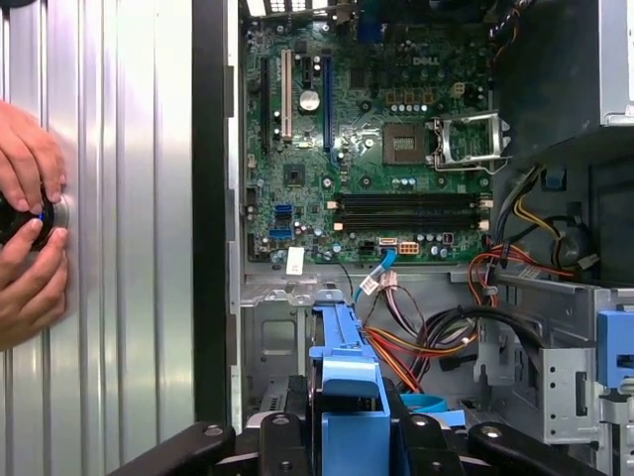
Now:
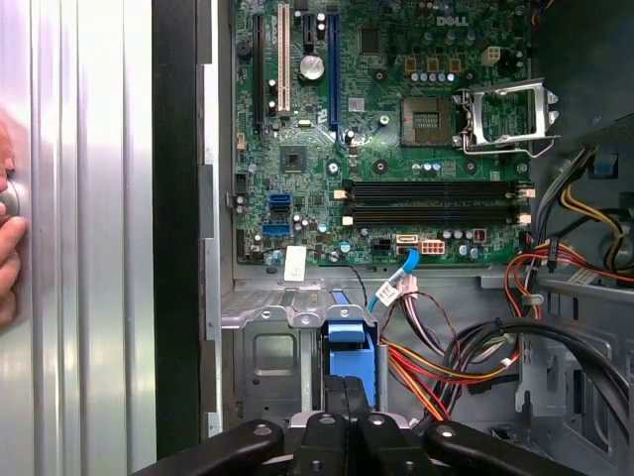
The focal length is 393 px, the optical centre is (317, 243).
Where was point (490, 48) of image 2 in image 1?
[457, 83]
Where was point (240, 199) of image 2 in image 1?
[250, 209]
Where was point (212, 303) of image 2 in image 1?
[234, 288]
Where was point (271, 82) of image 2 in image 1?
[276, 113]
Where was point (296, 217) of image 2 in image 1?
[297, 223]
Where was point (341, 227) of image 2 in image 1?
[333, 231]
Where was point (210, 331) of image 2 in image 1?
[232, 308]
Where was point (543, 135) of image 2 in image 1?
[498, 156]
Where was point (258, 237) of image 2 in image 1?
[265, 240]
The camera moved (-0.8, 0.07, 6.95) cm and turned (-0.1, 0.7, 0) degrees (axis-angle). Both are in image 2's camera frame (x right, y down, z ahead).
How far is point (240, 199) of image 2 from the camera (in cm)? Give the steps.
In image 1: (250, 209)
Lens distortion: small
Without the rotation = (250, 209) rotated by (0.1, -0.7, 0) degrees = (245, 208)
Disparity in y = 208 - 199 = 9 px, too small to triangulate
Estimated depth ≈ 31.3 cm
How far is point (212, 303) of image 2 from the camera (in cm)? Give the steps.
In image 1: (234, 288)
Lens distortion: small
Without the rotation = (234, 288) rotated by (0.1, -0.7, 0) degrees = (229, 287)
Disparity in x = 229 - 212 = 17 px
Pixels from centre = 229 - 317 = -88 px
Depth = (focal length * move right - pixels from centre * move ahead) / disparity = (393 * (-0.8) - (-88) * 6.95) / 17 = (-314.4 - (-611.6)) / 17 = 297.2 / 17 = 17.5 cm
